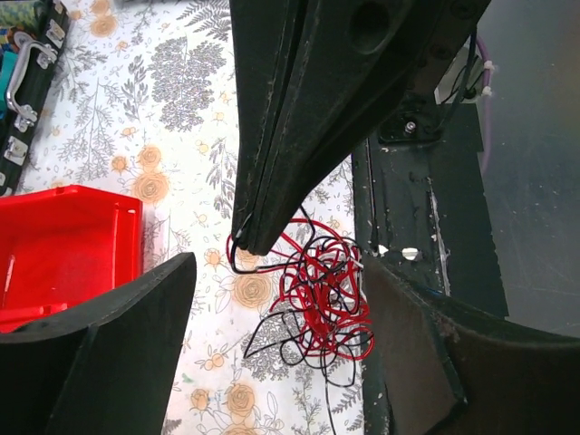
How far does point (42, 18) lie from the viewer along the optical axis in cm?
47.1

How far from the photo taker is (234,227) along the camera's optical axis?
4.68 inches

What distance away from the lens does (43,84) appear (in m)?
0.46

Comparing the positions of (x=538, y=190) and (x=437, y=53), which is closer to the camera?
(x=437, y=53)

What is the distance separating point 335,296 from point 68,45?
20.03 inches

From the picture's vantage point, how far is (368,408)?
336 mm

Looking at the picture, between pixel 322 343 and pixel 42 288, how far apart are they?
0.31m

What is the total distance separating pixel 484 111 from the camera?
41.2 centimetres

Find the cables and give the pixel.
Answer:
[319,308]

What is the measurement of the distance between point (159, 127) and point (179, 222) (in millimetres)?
132

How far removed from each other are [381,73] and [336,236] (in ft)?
0.93

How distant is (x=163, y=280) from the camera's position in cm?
10.9

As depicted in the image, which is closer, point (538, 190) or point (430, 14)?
point (430, 14)

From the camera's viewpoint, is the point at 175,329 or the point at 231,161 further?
the point at 231,161

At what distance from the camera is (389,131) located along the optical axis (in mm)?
409

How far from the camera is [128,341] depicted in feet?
0.27

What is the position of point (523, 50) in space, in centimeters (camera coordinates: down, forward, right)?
(-21.0, 43.3, 29.7)

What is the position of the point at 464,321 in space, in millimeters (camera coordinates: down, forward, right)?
(23, 79, 41)
